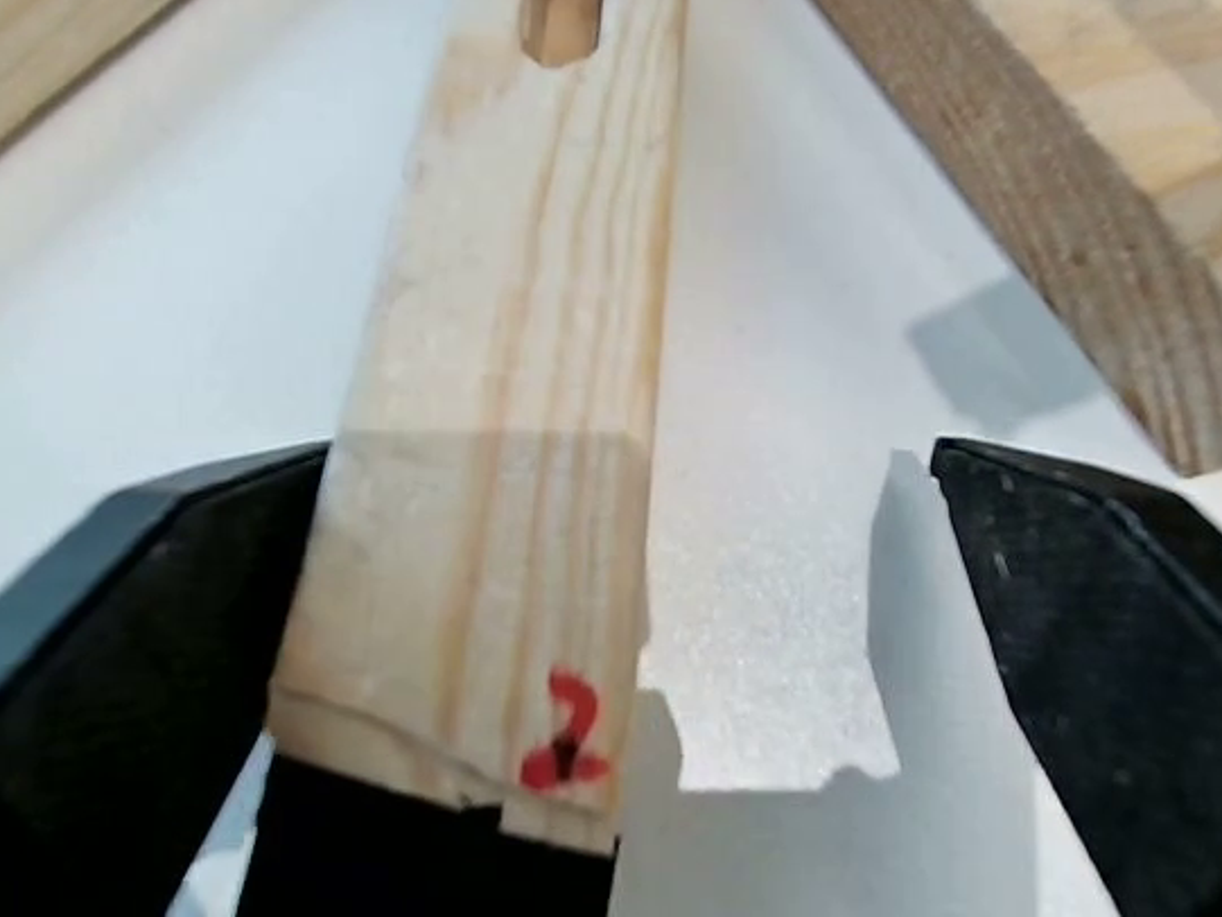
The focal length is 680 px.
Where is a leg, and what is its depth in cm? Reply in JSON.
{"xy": [518, 353], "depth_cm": 7.5}
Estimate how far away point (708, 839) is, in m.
0.084
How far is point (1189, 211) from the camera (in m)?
0.085
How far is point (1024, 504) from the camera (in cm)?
7.5
